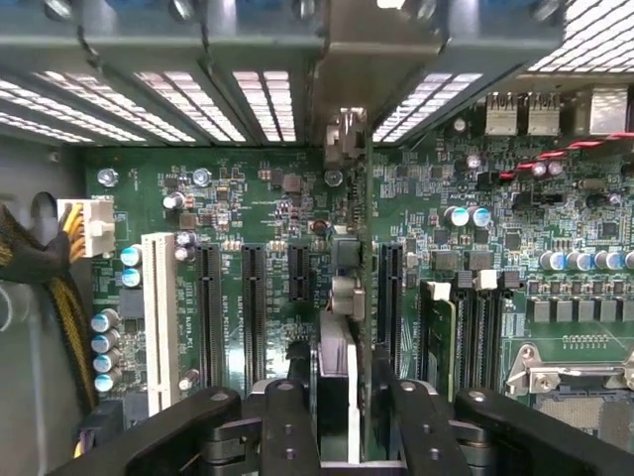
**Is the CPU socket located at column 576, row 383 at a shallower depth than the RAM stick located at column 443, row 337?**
No.

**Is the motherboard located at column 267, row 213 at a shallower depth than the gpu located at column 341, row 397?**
No.

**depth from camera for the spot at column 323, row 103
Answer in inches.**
4.1 inches.

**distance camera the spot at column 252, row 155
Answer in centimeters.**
17.3 centimeters.

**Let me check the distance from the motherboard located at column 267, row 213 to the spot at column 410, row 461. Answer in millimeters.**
122 millimeters.

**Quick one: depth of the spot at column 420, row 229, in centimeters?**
17.7 centimeters.

